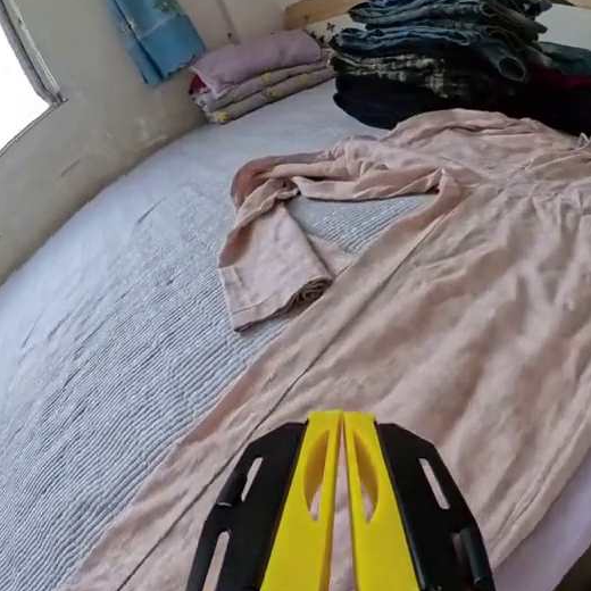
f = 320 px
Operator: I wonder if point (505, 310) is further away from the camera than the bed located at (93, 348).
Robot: No
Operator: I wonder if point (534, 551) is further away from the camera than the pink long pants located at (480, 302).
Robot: No
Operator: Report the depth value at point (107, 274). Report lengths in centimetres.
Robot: 70.8cm from the camera.
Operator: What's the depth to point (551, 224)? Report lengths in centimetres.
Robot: Looks like 33.0cm.
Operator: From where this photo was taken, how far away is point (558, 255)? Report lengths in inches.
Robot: Its depth is about 11.6in.
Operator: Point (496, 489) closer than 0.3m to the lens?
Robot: Yes
